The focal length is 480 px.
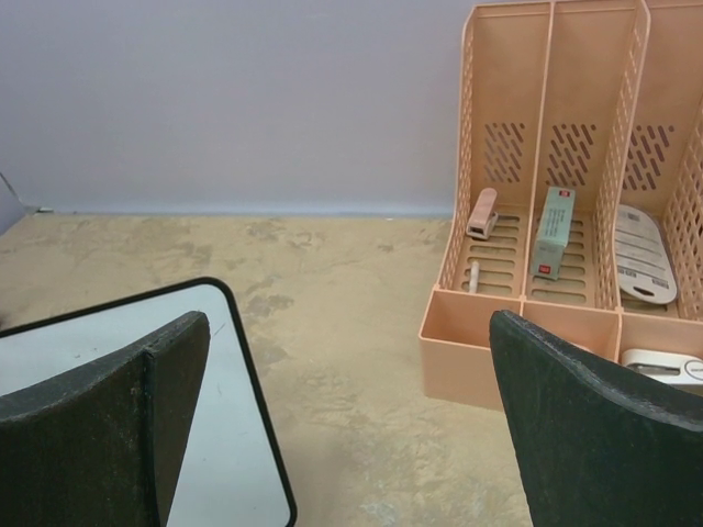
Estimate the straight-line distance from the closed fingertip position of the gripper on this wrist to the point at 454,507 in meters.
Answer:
0.311

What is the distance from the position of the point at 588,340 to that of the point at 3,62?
0.874 meters

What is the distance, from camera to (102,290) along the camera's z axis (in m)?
0.675

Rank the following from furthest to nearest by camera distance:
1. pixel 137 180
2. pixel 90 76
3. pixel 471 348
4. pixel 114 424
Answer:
pixel 137 180, pixel 90 76, pixel 471 348, pixel 114 424

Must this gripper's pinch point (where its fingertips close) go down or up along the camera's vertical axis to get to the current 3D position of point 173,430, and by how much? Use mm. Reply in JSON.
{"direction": "down", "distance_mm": 24}

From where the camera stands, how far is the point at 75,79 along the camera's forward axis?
0.707 metres

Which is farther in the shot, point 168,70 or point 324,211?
point 324,211

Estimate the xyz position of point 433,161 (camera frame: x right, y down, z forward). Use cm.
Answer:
(11.3, -14.0, 66.3)

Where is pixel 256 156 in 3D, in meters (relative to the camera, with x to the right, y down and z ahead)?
(-0.143, -0.161, 0.721)

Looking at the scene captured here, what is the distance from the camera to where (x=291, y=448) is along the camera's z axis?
44.8 cm

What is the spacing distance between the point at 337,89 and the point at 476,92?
0.177 meters

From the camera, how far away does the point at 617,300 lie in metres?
0.410

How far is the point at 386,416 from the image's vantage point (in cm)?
45.9

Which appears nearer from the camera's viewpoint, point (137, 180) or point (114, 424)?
point (114, 424)

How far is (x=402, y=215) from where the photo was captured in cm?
72.4

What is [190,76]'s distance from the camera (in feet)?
2.168

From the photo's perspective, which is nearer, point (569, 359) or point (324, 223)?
point (569, 359)

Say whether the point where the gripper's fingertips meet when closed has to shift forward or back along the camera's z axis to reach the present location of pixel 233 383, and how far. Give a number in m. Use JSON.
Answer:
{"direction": "forward", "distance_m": 0.201}

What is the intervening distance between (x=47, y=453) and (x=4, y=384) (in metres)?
0.339

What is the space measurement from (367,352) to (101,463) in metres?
0.445

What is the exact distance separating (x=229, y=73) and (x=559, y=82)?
417mm

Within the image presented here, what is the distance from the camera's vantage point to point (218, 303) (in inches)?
13.54

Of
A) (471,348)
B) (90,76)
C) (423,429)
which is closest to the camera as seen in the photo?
(471,348)

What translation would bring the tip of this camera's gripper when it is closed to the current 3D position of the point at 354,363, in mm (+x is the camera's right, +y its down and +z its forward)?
(4, 91, 364)

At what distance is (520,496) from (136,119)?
709mm

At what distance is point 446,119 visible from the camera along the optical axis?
618 mm

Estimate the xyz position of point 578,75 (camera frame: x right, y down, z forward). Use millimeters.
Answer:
(250, -208, 525)
